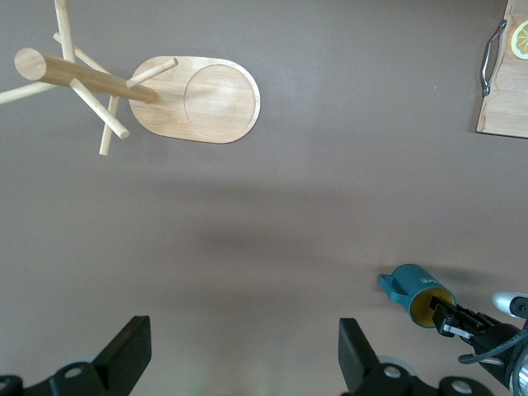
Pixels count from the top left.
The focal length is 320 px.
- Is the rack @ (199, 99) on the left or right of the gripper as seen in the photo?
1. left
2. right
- 1
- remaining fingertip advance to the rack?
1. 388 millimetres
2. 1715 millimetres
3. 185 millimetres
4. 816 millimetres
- 1
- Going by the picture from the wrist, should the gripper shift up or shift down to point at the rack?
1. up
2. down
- 1
